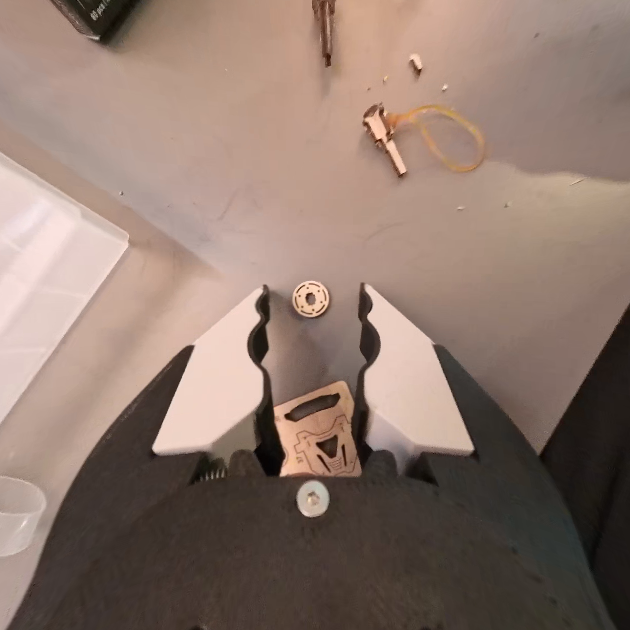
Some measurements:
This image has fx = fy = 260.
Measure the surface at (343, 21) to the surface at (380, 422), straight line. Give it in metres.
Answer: about 0.232m
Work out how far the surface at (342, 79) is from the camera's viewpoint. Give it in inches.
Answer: about 6.4in
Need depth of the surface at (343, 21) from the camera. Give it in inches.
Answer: about 6.5in
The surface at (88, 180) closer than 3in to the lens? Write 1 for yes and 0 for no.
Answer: 0
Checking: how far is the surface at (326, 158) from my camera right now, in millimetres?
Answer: about 160mm
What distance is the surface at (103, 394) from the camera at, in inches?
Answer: about 6.1in
